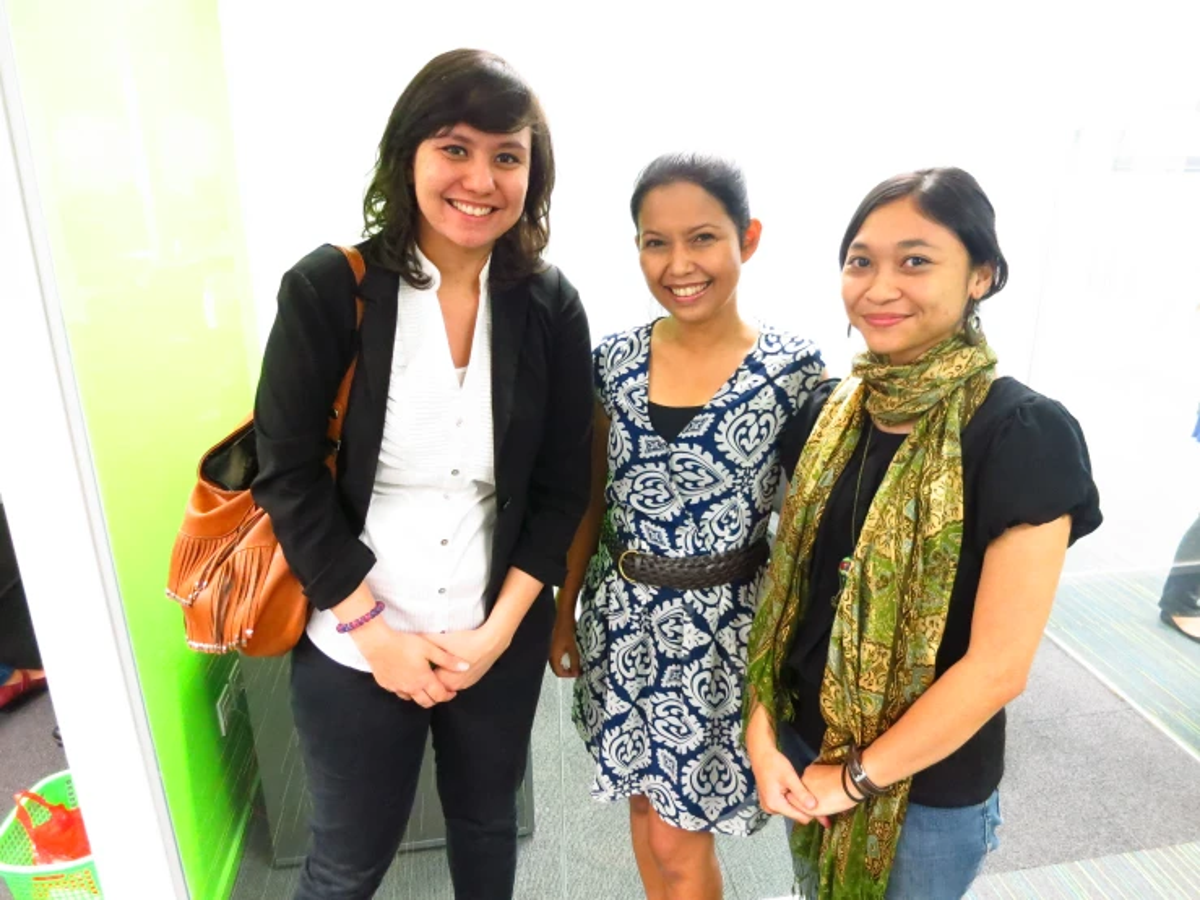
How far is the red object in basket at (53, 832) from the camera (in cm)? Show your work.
Opposite edges: (15, 817), (82, 817)
Real size ≈ 12.2 cm
Size in the image = 82 − 15 = 67 px
Focal length ≈ 780 px
Depth = focal length × real size / size in the image = 780 × 12.2 / 67 = 142.0 cm
